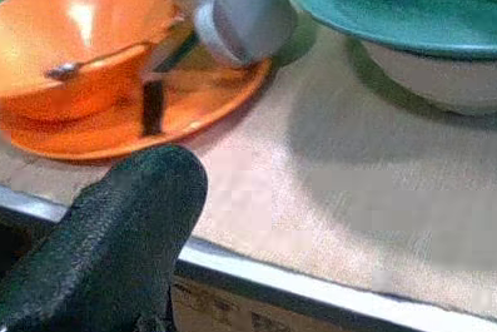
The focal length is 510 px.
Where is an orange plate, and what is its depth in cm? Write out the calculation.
Pixel: (204, 92)
Edges: (18, 147), (270, 67)
Apparent size = sqrt((270 - 18)^2 + (147 - 67)^2) = 264 px
Actual size: about 16.9 cm
Distance = focal length * actual size / apparent size = 510 * 16.9 / 264 = 32.6 cm
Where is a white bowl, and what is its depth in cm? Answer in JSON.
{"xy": [480, 87], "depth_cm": 24.7}
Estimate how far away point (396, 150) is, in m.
0.29
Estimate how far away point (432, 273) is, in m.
0.22
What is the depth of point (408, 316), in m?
0.20
